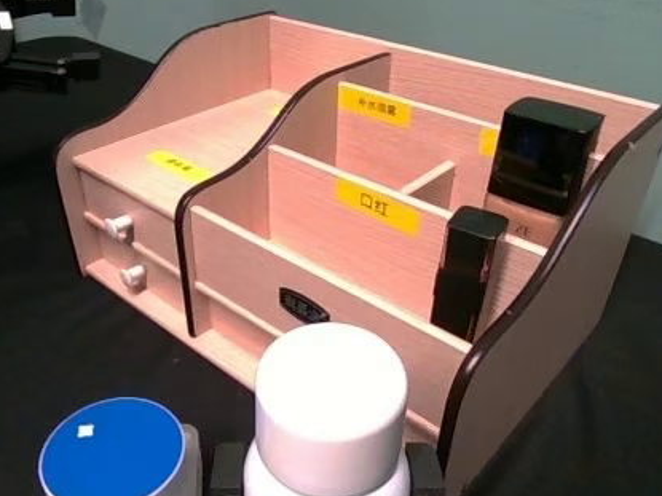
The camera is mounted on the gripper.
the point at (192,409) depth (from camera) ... 318 mm
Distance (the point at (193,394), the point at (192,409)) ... 10 mm
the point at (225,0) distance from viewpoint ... 678 mm
